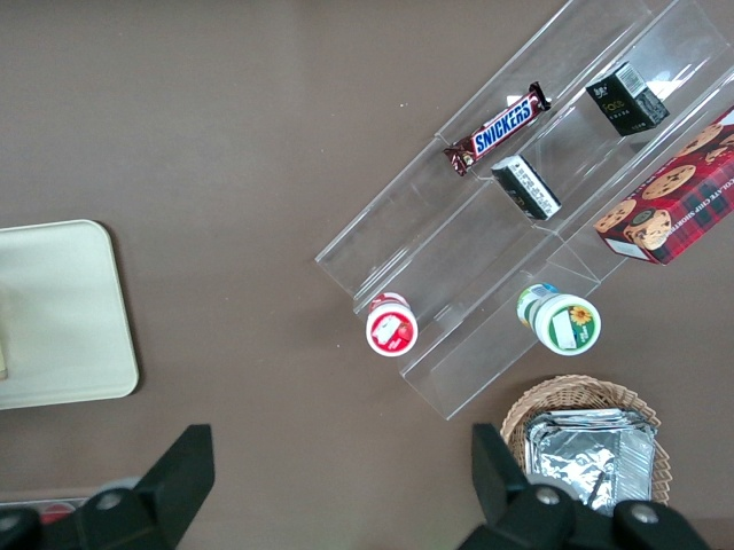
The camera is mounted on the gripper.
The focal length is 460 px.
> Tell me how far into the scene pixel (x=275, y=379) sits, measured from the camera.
63.7 cm or so.
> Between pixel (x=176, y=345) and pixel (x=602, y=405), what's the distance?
Roughly 58.3 cm in a straight line.
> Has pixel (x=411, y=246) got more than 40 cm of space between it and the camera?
yep
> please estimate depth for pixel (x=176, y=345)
Approximately 63.2 cm.
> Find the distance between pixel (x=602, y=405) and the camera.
Maybe 60.7 cm.
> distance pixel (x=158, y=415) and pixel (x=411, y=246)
Around 42.9 cm.
